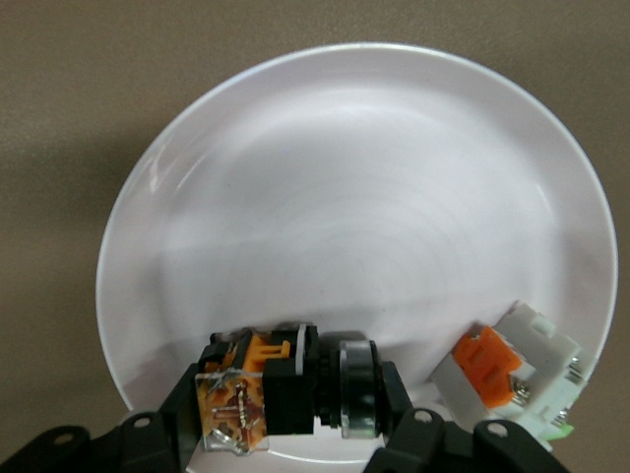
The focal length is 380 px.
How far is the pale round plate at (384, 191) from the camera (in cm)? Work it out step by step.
Real size ≈ 16.8 cm
Opposite edges: (107, 227), (611, 221)
Size in the image = √((611 − 107)² + (227 − 221)²) = 504 px
Distance from the camera = focal length × real size ÷ size in the image = 380 × 16.8 ÷ 504 = 12.7 cm
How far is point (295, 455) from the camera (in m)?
0.168
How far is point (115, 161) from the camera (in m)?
0.136
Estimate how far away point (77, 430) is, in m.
0.106
